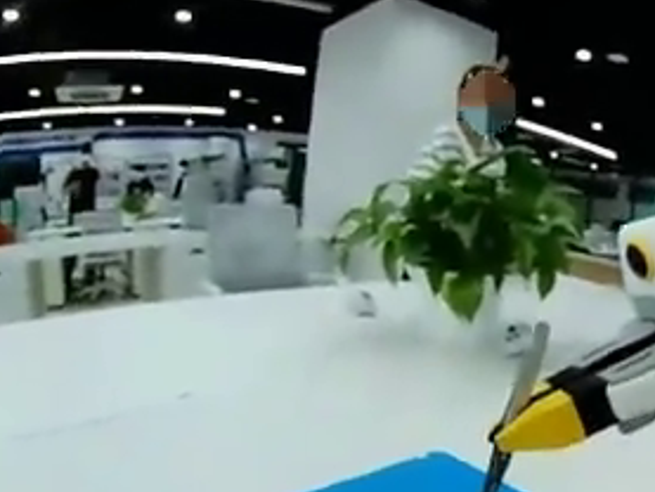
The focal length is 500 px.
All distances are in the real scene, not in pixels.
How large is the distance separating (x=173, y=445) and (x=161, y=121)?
5227mm

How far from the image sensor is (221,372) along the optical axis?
25.84 inches

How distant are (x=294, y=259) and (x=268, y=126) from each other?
10.611ft

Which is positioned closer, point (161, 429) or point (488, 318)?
point (161, 429)

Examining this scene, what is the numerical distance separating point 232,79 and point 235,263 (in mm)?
3461

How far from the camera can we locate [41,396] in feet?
1.824

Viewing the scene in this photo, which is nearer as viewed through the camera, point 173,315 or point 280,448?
point 280,448

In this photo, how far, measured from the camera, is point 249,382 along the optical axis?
24.43 inches

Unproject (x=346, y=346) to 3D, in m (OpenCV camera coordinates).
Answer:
(0.029, 0.160, 0.786)

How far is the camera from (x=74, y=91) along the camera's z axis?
4.667 meters

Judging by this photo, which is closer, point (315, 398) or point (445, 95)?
point (315, 398)

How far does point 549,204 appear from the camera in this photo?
0.719 metres

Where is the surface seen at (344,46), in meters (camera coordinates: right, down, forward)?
(0.049, -1.412, 3.339)

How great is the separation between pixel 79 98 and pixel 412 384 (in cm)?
528.0

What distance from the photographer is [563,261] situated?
2.414 feet

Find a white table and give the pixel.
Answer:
[20, 450]

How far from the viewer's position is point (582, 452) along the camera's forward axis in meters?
0.421

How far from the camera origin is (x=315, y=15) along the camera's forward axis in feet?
12.815
